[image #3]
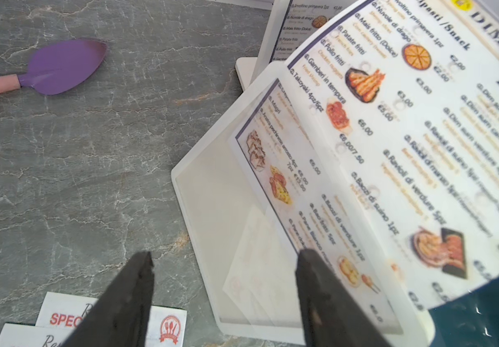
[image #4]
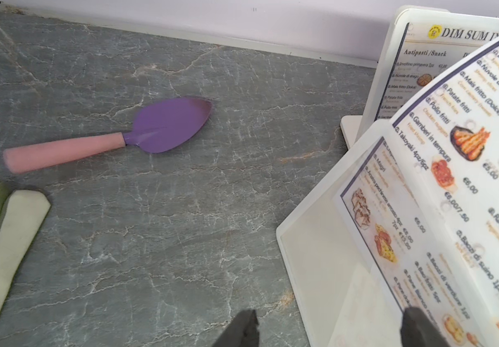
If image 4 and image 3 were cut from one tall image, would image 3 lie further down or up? down
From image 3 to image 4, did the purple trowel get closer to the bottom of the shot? yes
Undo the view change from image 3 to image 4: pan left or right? right
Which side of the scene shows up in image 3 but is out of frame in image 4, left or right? right
